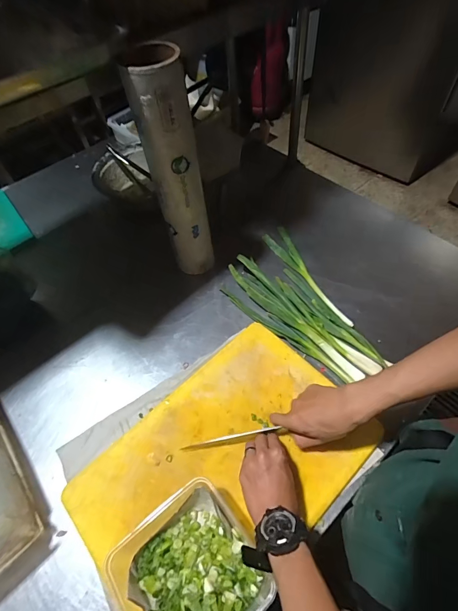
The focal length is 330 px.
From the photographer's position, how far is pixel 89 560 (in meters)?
0.480

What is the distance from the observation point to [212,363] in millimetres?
619

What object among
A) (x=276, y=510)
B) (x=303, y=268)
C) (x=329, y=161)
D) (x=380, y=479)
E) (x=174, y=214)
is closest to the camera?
(x=276, y=510)

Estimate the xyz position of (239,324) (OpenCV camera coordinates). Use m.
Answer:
(0.022, 0.038, 0.672)

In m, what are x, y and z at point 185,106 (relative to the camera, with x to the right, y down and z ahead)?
(-0.062, -0.286, 0.477)

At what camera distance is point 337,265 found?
736 millimetres

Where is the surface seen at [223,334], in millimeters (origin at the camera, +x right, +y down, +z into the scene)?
(-11, 57, 664)

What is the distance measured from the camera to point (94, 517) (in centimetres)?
49.9

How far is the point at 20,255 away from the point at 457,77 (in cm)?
267.1

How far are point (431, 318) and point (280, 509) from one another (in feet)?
1.595

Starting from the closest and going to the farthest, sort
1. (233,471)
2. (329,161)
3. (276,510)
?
(276,510), (233,471), (329,161)

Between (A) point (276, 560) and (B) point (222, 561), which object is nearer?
(A) point (276, 560)

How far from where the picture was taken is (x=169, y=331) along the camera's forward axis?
26.95 inches

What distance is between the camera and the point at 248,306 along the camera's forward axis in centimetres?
69.7

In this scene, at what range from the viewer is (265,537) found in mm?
377

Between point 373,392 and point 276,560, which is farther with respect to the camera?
point 373,392

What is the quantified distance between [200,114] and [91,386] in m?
1.009

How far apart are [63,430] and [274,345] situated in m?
0.408

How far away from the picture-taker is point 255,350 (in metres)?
0.630

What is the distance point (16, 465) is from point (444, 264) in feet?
3.061

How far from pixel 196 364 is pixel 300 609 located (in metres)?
0.389

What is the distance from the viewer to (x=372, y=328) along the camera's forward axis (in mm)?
654

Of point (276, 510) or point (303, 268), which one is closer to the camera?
point (276, 510)
